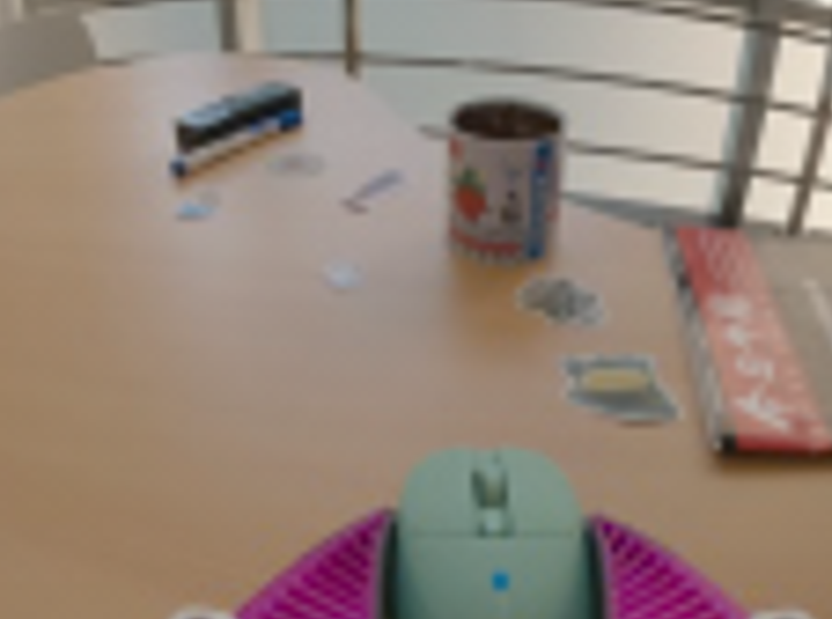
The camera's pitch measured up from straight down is 53 deg.
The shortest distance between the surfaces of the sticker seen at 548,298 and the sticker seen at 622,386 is 3.6 cm.
